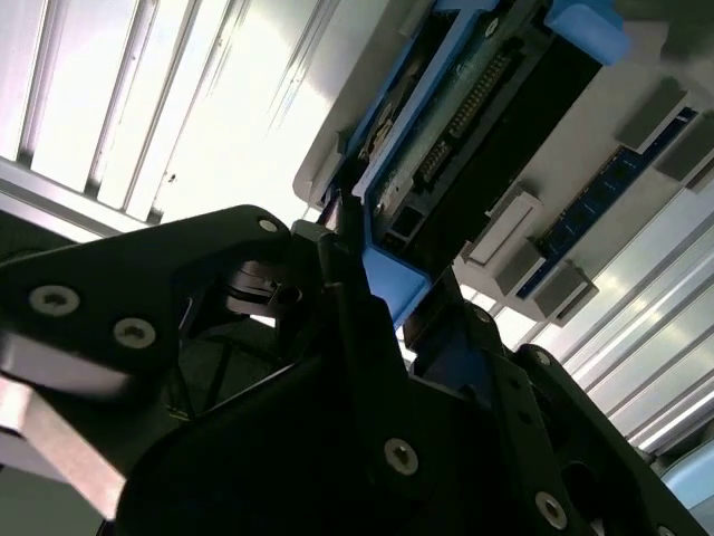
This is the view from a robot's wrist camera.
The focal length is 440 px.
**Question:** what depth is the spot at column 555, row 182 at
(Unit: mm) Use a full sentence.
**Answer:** The spot at column 555, row 182 lies at roughly 266 mm from the camera.

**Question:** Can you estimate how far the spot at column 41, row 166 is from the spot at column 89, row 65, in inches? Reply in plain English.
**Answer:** Straight-line distance, the spot at column 89, row 65 to the spot at column 41, row 166: 2.8 in.

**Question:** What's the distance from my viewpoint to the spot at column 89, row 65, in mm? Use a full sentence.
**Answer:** The spot at column 89, row 65 has a depth from the camera of 237 mm.

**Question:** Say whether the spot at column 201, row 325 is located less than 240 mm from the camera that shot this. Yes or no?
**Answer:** yes

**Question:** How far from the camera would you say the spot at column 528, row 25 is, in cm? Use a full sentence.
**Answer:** Seen from the camera, the spot at column 528, row 25 lies at a depth of 9.6 cm.

